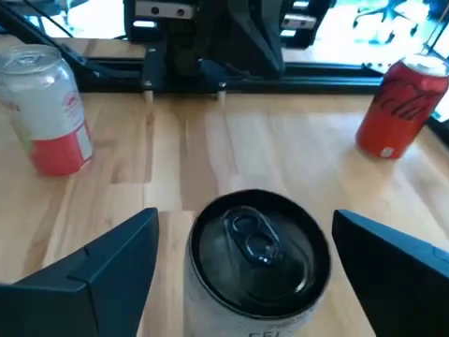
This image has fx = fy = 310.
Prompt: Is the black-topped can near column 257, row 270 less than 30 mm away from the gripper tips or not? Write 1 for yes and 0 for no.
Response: 1

